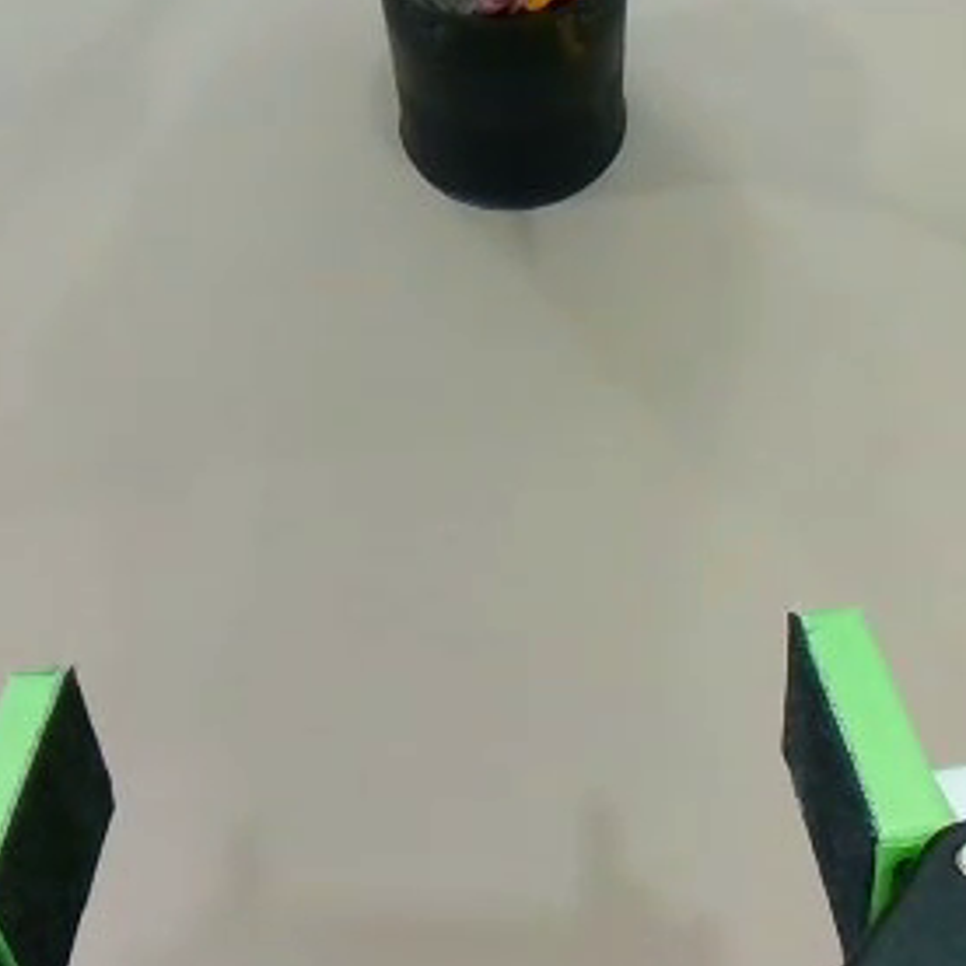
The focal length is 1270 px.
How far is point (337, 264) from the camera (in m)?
0.437
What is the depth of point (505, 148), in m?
0.410
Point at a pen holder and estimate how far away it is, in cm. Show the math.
Location: (512, 99)
Edge pixels: (390, 42), (625, 0)
Apparent size = √((625 - 390)² + (42 - 0)²) = 239 px
Real size ≈ 7.2 cm
Distance from the camera = focal length × real size / apparent size = 1270 × 7.2 / 239 = 38.3 cm
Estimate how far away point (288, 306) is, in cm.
43.1
